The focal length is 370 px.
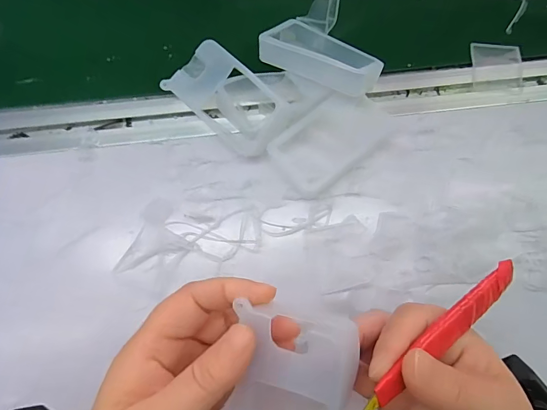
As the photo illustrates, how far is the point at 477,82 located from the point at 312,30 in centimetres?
15.6

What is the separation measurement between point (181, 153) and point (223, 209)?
2.41 inches

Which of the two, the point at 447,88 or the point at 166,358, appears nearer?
the point at 166,358

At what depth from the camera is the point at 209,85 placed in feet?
1.018

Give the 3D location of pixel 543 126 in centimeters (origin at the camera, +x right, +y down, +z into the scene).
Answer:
(23.3, -6.8, 29.5)

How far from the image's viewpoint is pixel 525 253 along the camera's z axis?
0.270 metres

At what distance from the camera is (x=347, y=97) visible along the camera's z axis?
0.299m

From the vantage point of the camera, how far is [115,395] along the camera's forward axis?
0.546ft

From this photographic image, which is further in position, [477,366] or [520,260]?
[520,260]

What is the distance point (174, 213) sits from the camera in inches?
12.10

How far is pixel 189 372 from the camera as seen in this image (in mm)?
164

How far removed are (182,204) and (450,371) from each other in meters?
0.226

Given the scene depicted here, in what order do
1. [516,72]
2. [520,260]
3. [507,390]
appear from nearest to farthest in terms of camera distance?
1. [507,390]
2. [520,260]
3. [516,72]

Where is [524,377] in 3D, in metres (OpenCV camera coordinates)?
(0.157, 0.108, 0.212)

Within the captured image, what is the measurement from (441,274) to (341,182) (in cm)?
10.5

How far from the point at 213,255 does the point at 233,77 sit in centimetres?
14.3

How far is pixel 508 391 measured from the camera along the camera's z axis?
15.7 cm

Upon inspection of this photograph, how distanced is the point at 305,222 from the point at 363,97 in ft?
0.372

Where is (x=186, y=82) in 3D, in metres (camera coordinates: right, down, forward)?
(-0.068, -0.099, 0.315)

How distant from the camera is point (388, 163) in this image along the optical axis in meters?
0.295

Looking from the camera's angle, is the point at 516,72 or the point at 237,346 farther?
the point at 516,72

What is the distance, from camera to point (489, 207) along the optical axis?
27.6cm

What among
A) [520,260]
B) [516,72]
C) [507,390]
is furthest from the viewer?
[516,72]
